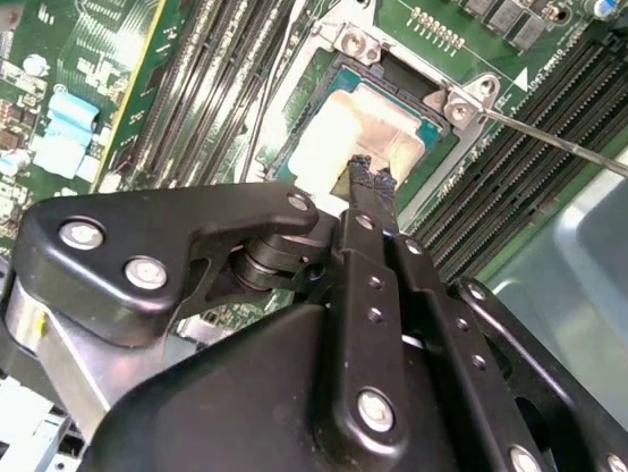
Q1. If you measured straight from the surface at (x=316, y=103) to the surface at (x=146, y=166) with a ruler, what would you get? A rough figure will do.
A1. 7 centimeters.

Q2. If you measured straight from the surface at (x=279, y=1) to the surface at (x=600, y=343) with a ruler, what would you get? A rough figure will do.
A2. 16 centimeters.

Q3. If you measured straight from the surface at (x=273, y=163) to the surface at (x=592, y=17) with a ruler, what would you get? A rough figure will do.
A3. 13 centimeters.

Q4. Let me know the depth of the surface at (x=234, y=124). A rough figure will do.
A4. 18 centimeters.

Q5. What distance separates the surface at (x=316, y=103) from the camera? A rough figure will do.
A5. 17 centimeters.

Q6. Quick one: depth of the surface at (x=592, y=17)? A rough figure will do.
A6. 15 centimeters.

